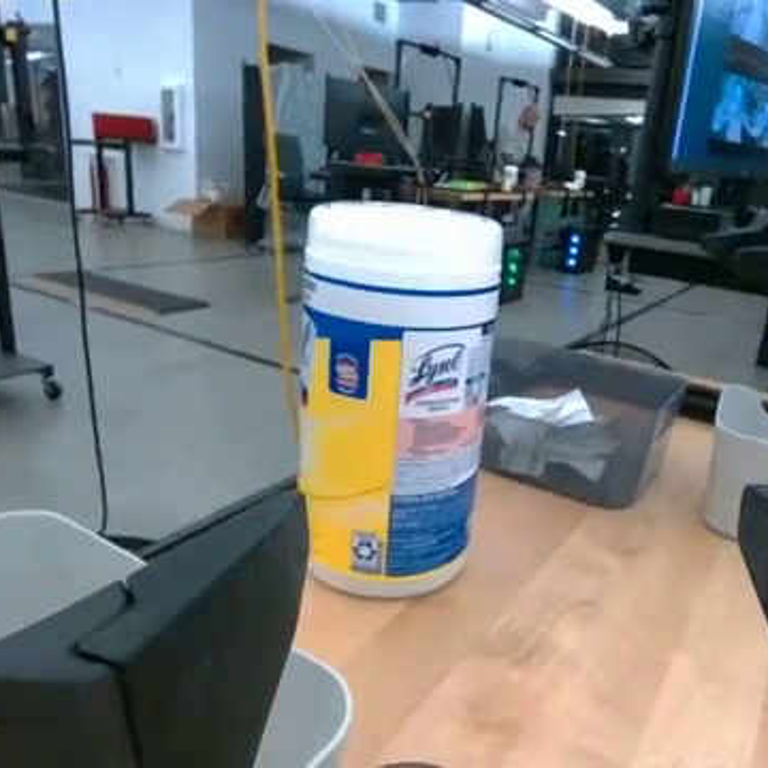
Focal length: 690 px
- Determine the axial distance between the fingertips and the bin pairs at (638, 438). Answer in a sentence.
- The remaining forward travel before the fingers are even with the bin pairs at (638, 438) is 0.365 meters.
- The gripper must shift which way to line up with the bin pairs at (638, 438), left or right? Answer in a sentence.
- To center on the bin pairs at (638, 438), the arm must translate right.
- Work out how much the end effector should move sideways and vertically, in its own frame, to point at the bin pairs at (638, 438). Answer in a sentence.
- In the gripper's own frame, pointing the fingers straight at the bin pairs at (638, 438) calls for a shift of 0.121 meters to the right and 0.149 meters down.
